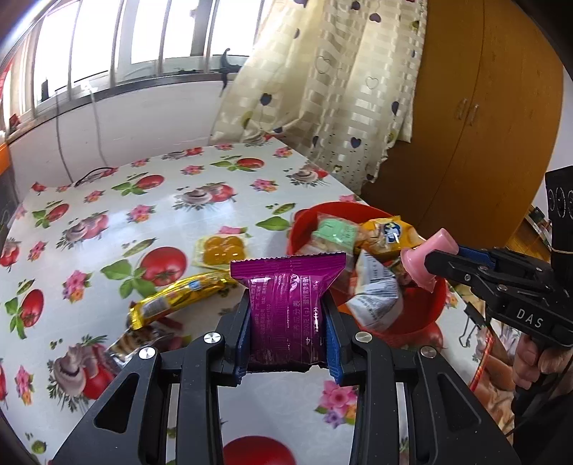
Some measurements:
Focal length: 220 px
<question>is the spot at pixel 332,145 nearer to camera compared to the spot at pixel 189,319
(yes/no)</question>
<answer>No.</answer>
<question>Could you estimate how far the spot at pixel 288,202 is from the camera? Roughly is fine. Reply in plain English.</question>
<answer>From the lens, the spot at pixel 288,202 is about 16 inches away.</answer>
<question>What is the depth value of the spot at pixel 400,322? Roughly is fine. Reply in plain English.</question>
<answer>The spot at pixel 400,322 has a depth from the camera of 9 inches.</answer>
<question>I'd like to know which is nearer the camera: the spot at pixel 384,220 or the spot at pixel 420,353. Reply in plain English.</question>
<answer>Weighing the spot at pixel 384,220 against the spot at pixel 420,353 for camera distance, the nearer is the spot at pixel 420,353.</answer>
